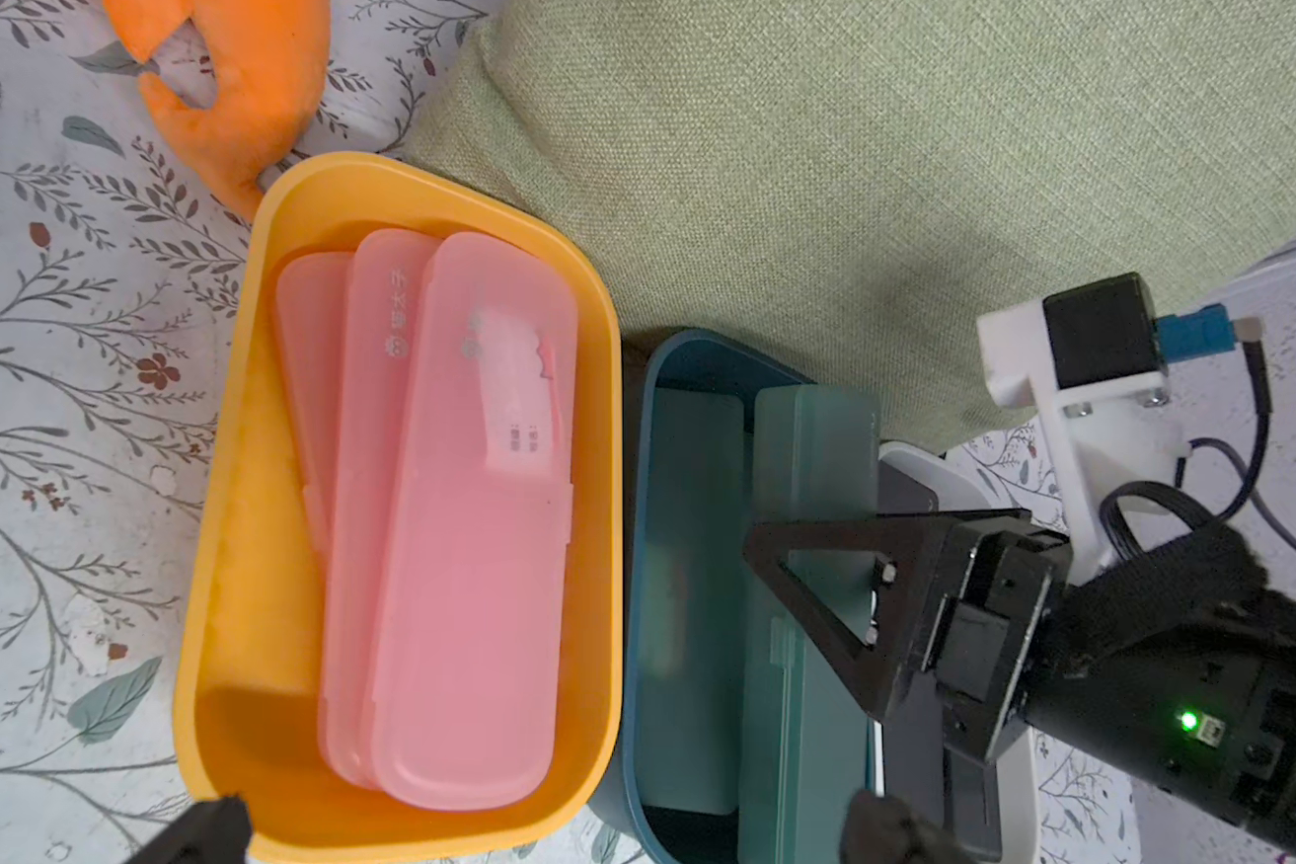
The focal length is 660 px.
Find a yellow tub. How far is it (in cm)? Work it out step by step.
Location: (253, 619)
Opposite edges: (373, 862), (473, 192)
Size in pixels = sqrt((473 - 373)^2 + (862 - 192)^2) = 677 px
Physical size: about 24.2 cm
Depth = focal length * physical size / size in pixels = 660 * 24.2 / 677 = 23.6 cm
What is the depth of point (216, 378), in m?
0.277
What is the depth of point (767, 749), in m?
0.282
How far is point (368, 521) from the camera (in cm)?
25.1
